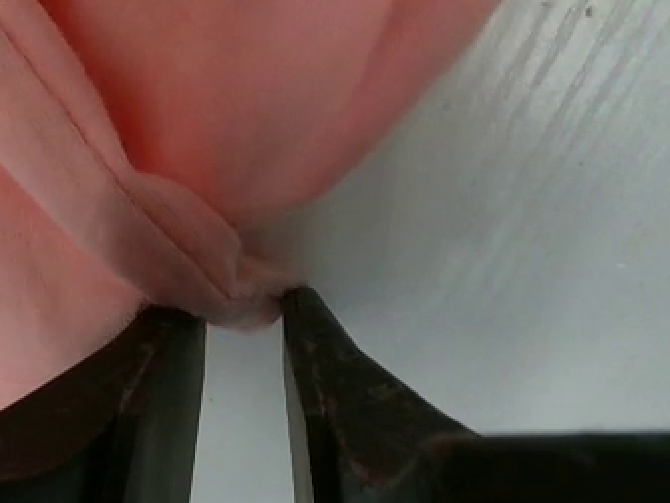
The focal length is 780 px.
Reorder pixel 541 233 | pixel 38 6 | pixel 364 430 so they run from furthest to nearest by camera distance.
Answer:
pixel 541 233
pixel 38 6
pixel 364 430

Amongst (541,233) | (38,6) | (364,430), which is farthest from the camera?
(541,233)

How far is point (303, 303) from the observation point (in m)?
0.128

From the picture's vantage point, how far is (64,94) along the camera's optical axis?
0.115 meters

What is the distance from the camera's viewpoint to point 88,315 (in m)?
0.141

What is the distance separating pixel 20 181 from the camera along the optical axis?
0.123 m

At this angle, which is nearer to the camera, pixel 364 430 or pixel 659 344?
pixel 364 430

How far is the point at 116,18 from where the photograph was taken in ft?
0.380

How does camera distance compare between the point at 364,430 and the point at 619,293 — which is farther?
the point at 619,293

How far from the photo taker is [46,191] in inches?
4.84

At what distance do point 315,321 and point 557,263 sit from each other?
47 millimetres

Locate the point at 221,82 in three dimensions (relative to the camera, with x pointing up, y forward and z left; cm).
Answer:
(2.6, 12.0, 1.8)

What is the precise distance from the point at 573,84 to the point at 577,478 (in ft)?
0.323

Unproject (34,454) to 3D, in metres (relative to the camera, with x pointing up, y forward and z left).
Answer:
(-0.018, 0.070, 0.027)

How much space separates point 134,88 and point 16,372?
0.064m

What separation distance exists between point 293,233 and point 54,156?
4.4cm

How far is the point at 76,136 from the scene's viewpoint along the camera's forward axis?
4.64 inches

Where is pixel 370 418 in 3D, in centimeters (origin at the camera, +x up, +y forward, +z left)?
(-1.7, 8.2, -0.4)

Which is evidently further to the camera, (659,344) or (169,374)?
(659,344)

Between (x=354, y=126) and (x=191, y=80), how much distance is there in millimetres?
27

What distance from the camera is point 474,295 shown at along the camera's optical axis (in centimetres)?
14.4

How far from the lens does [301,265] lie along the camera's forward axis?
143 mm
